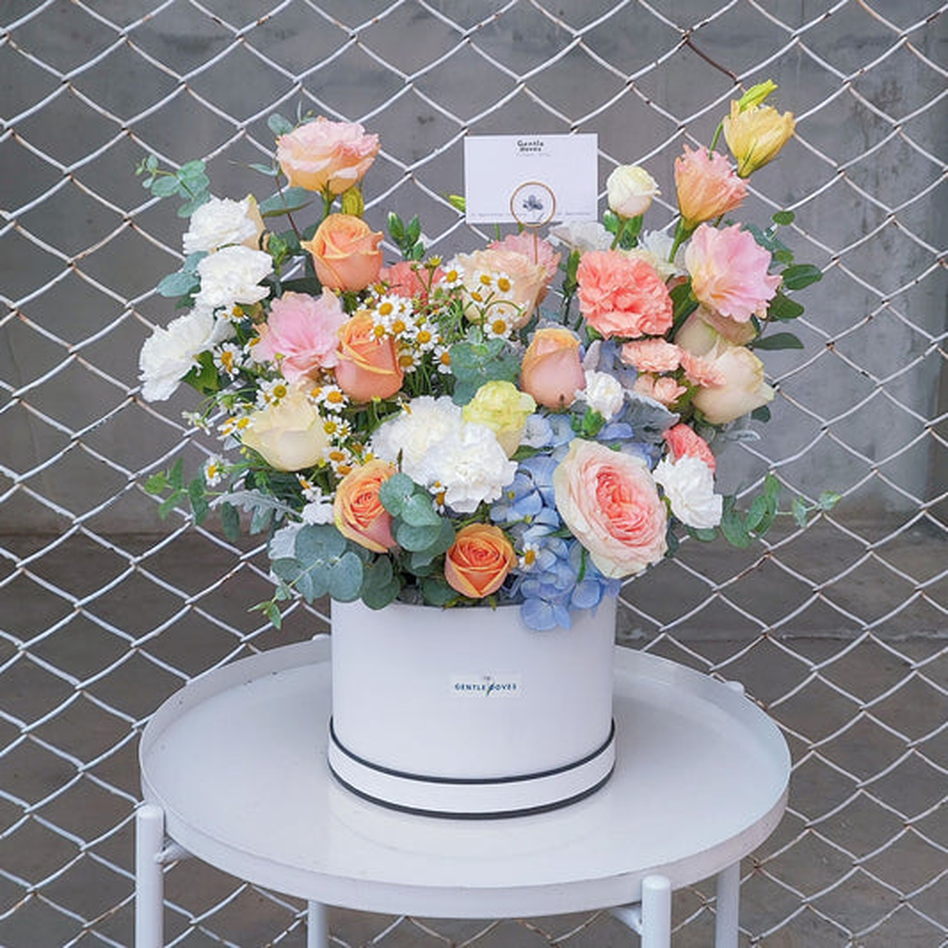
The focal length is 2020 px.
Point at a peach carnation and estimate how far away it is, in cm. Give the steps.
Pixel: (623, 296)
Edges: (580, 265), (669, 328)
Size in the image = √((669 - 580)² + (328 - 265)²) = 109 px
True size ≈ 7.0 cm
Distance from the camera = focal length × true size / size in the image = 2020 × 7.0 / 109 = 129.7 cm
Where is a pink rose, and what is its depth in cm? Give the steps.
Pixel: (610, 507)
Edges: (573, 440), (644, 568)
Size in the image = √((644 - 573)² + (568 - 440)²) = 146 px
True size ≈ 9.1 cm
Distance from the camera = focal length × true size / size in the image = 2020 × 9.1 / 146 = 125.9 cm
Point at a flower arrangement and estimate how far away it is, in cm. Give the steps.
Pixel: (475, 377)
Edges: (144, 393), (795, 345)
Size in the image = √((795 - 144)² + (393 - 345)²) = 653 px
True size ≈ 42.3 cm
Distance from the camera = focal length × true size / size in the image = 2020 × 42.3 / 653 = 130.9 cm
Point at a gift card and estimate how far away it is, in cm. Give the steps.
Pixel: (530, 178)
Edges: (465, 180), (596, 178)
Size in the image = √((596 - 465)² + (180 - 178)²) = 131 px
True size ≈ 9.3 cm
Distance from the camera = focal length × true size / size in the image = 2020 × 9.3 / 131 = 143.4 cm
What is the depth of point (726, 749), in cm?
147.1
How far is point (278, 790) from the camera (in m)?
1.397
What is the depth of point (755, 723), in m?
1.499
